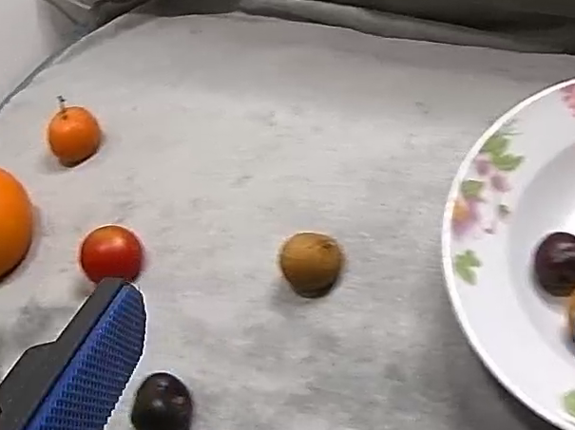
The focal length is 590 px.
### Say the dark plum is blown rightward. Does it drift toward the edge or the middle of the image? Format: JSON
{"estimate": "the middle"}

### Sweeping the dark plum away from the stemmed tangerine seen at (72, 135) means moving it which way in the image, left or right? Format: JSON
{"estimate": "right"}

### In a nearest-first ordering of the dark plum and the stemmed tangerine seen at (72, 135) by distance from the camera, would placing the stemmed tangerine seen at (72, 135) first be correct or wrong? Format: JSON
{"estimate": "wrong"}

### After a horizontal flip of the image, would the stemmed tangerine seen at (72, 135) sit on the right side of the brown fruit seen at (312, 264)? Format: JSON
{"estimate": "yes"}

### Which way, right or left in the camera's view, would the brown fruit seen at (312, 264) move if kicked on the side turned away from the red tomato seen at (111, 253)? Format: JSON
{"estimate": "left"}

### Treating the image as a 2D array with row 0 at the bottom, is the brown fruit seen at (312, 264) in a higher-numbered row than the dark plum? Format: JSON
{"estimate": "yes"}

